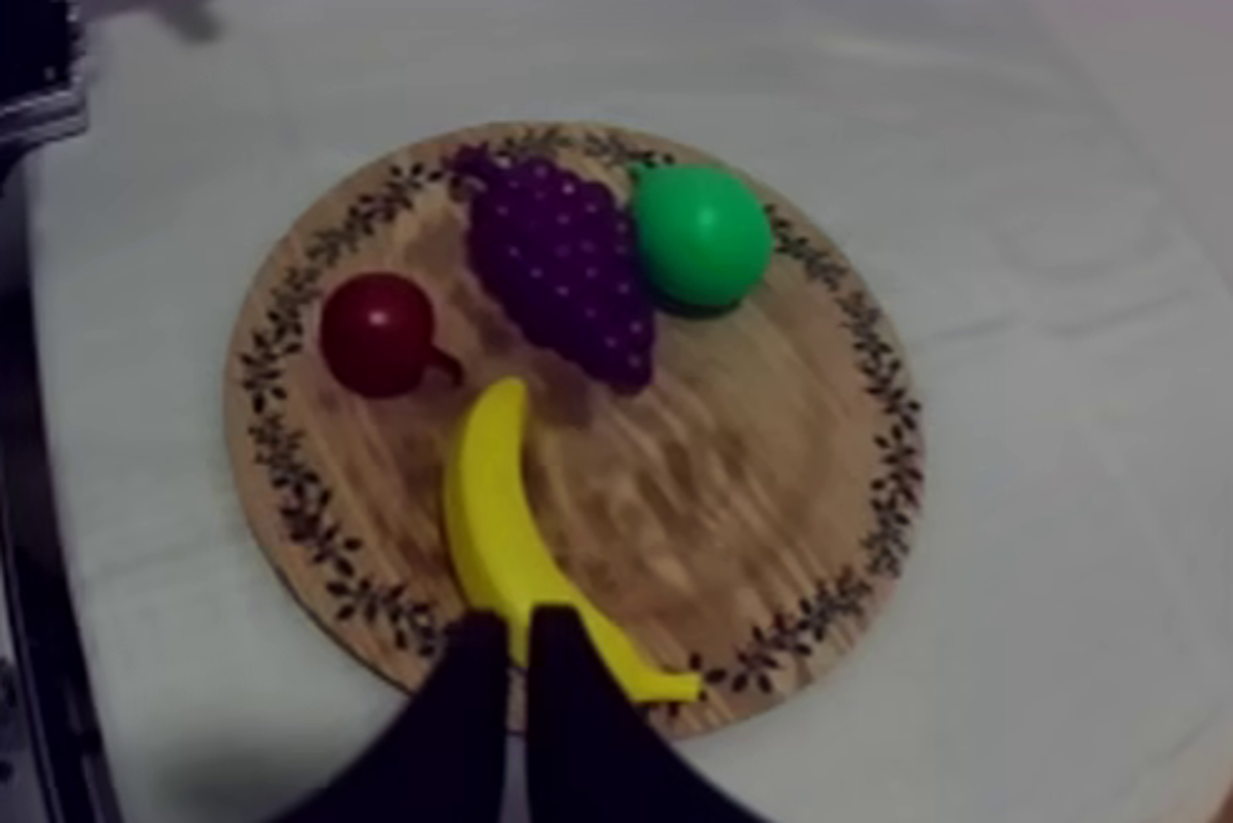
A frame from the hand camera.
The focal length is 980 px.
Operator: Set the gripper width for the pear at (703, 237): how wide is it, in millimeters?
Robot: 59 millimeters
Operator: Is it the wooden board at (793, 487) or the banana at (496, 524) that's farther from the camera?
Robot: The wooden board
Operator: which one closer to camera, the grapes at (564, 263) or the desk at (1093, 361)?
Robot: The grapes
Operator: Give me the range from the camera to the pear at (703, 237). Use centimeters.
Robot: 40.6 centimeters
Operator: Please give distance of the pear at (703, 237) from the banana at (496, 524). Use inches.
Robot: 6.2 inches
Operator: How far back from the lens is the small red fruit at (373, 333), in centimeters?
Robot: 37.5 centimeters
